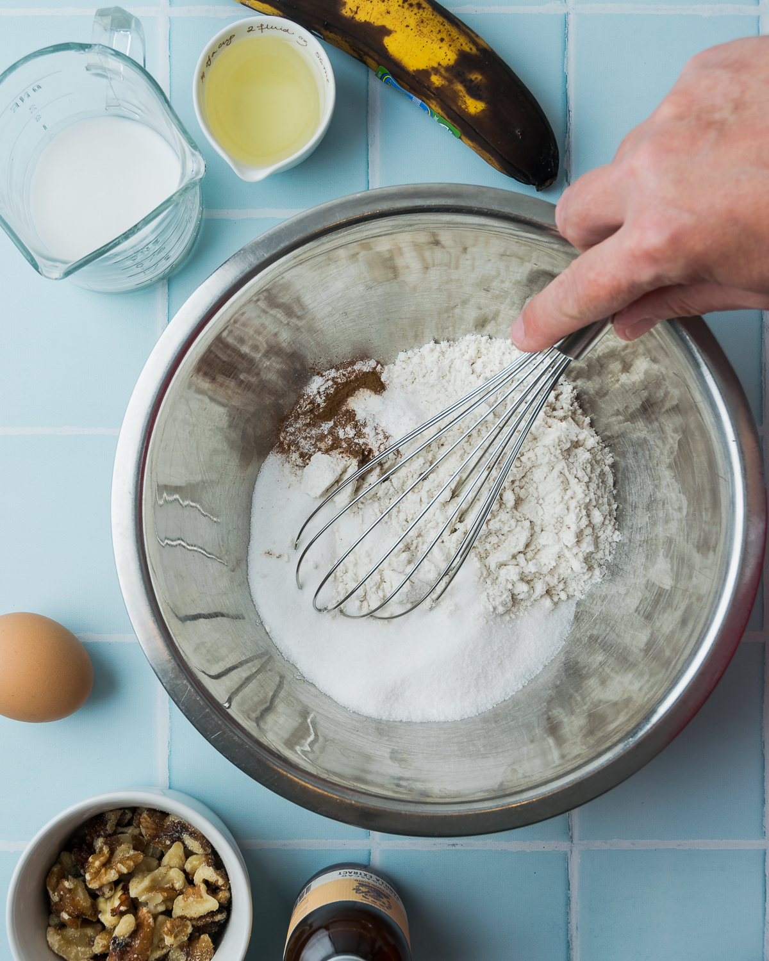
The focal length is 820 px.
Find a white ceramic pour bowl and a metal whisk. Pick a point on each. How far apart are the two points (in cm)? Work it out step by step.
White ceramic pour bowl: at (309, 59), depth ≈ 34.5 cm
Metal whisk: at (467, 480), depth ≈ 33.7 cm
Difference across the image ≈ 18.8 cm
Depth difference = 34.5 − 33.7 = 0.8 cm
Distance = √(difference across the image² + depth difference²) = √(18.8² + 0.8²) = 18.8 cm
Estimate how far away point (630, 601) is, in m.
0.334
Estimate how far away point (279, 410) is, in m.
0.354
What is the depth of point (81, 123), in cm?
34.1
